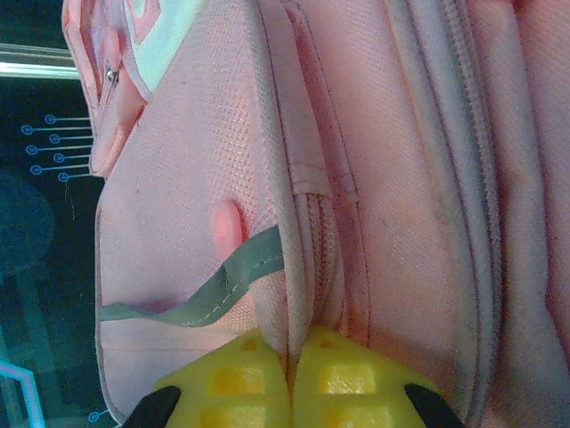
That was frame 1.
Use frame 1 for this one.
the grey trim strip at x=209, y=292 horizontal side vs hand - Left.
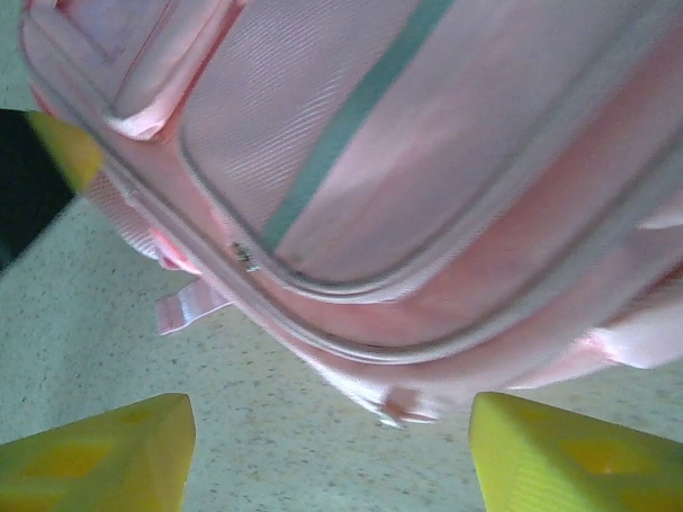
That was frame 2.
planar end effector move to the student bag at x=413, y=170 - 2.7 centimeters right / 3.3 centimeters up.
